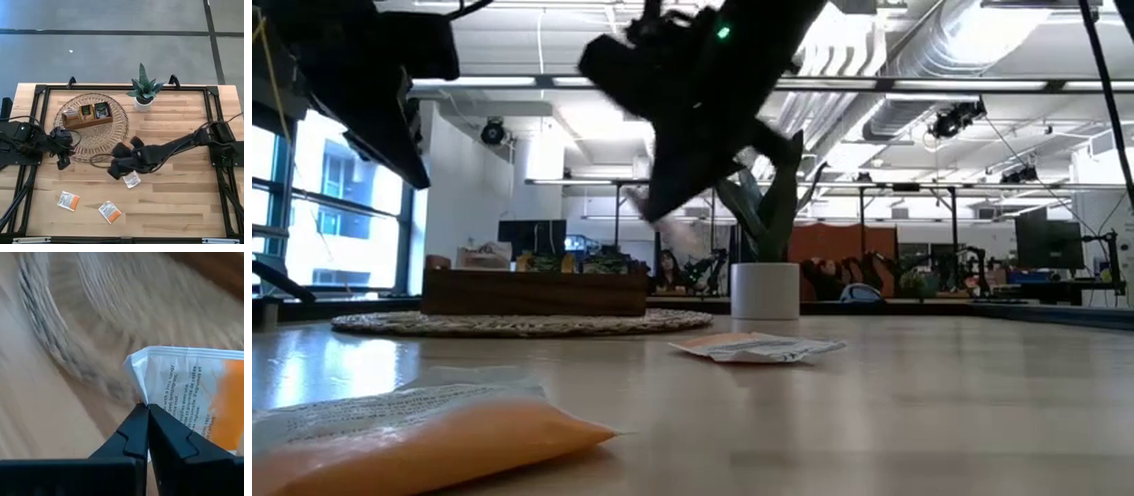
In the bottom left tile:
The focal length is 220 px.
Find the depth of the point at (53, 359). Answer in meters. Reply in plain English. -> Relative to the camera, the point at (53, 359) sits at a depth of 0.219 meters.
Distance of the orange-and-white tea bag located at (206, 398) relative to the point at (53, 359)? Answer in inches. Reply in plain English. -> A string stretched from the point at (53, 359) to the orange-and-white tea bag located at (206, 398) would measure 6.2 inches.
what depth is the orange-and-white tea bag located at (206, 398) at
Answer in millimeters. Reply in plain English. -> The orange-and-white tea bag located at (206, 398) lies at roughly 109 millimeters from the camera.
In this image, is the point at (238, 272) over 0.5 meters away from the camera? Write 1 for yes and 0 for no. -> 0
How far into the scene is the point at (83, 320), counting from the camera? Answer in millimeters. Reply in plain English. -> The point at (83, 320) appears at a camera distance of 233 millimeters.
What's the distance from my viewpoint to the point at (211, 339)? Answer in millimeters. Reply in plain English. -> In camera coordinates, the point at (211, 339) has a depth of 226 millimeters.
